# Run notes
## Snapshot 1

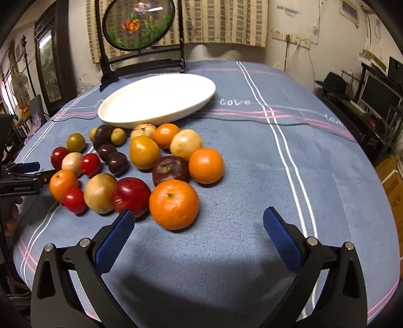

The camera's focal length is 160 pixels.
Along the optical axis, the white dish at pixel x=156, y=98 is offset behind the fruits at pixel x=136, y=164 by 0.156 m.
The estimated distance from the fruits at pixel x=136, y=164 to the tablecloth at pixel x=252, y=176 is 0.136 m.
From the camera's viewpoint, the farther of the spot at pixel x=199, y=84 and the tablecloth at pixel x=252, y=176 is the spot at pixel x=199, y=84.
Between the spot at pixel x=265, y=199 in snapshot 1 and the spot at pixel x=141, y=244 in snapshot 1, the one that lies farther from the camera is the spot at pixel x=265, y=199 in snapshot 1.
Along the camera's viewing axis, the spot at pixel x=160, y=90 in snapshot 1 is 0.361 m out.
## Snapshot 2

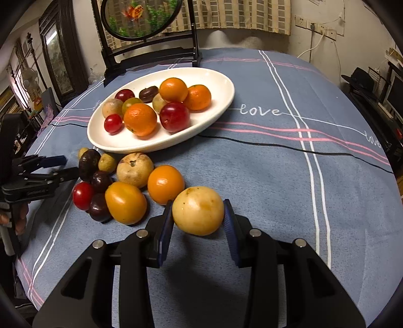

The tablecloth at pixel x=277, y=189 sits 0.139 m from the camera.
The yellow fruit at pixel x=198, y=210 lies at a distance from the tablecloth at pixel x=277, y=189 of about 0.090 m.
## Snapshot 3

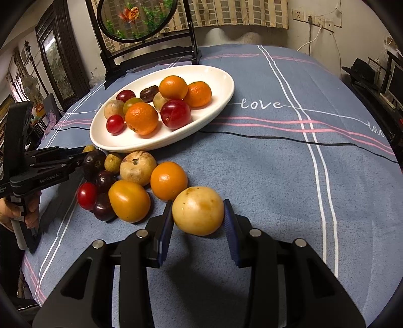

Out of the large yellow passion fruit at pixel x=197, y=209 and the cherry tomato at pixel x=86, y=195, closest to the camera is the large yellow passion fruit.
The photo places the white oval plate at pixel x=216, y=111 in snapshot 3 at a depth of 0.168 m.
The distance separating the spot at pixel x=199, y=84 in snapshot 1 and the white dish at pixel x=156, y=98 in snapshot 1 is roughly 0.109 m.
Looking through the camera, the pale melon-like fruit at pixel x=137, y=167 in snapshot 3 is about 0.148 m away.
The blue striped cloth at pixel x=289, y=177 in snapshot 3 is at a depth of 0.137 m.
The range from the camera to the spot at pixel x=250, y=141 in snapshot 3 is 0.172 m.
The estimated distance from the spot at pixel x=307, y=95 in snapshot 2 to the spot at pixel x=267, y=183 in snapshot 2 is 0.233 m.
